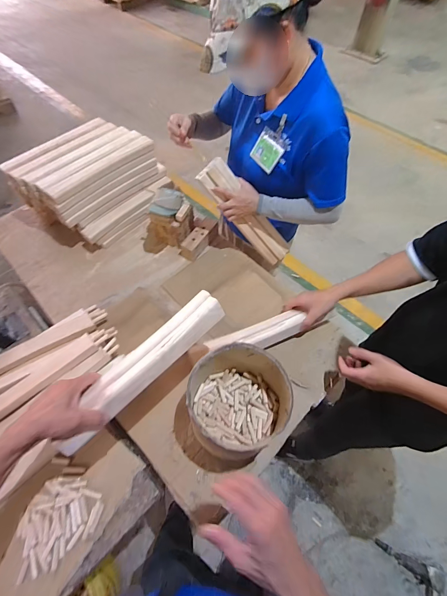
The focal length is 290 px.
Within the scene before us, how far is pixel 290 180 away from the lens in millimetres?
783

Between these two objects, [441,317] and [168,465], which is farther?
[168,465]

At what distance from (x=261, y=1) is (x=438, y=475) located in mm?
1735

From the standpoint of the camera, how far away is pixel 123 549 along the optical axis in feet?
3.82

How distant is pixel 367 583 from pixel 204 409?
3.650 ft

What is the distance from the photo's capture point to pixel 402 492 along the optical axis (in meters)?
1.26

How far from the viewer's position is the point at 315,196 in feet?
2.58

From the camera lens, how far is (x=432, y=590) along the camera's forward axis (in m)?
1.11

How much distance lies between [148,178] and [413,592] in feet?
5.96

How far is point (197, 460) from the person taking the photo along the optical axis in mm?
674

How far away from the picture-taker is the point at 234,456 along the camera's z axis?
675mm

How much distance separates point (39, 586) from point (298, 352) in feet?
2.38

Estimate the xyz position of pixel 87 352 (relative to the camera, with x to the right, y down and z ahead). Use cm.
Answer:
(-33.1, 13.3, 71.2)

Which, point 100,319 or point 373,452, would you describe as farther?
point 373,452

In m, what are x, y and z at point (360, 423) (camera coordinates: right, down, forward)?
(0.407, 0.374, 0.873)

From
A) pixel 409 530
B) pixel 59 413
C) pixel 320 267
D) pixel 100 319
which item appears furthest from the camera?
pixel 320 267

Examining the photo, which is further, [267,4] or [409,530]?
[409,530]

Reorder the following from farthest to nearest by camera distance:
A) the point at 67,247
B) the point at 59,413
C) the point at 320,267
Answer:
the point at 320,267, the point at 67,247, the point at 59,413

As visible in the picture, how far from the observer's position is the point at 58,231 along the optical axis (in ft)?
3.31

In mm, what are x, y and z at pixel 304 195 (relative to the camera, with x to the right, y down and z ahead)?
(223, -282, 803)

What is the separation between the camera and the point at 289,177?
30.57 inches

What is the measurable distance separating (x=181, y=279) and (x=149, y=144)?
0.45m

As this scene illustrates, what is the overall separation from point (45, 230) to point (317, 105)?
92.9 cm
